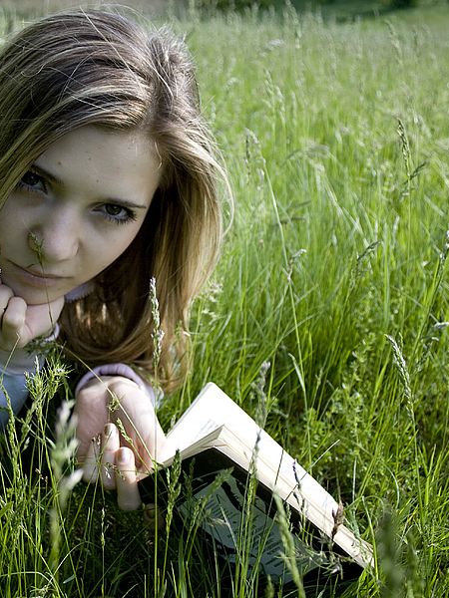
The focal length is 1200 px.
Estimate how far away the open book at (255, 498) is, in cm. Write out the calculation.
Endpoints: (183, 413), (358, 576)
Actual size ≈ 15.6 cm
Size in the image = √((358 - 183)² + (576 - 413)²) = 239 px
Distance from the camera = focal length × actual size / size in the image = 1200 × 15.6 / 239 = 78.3 cm
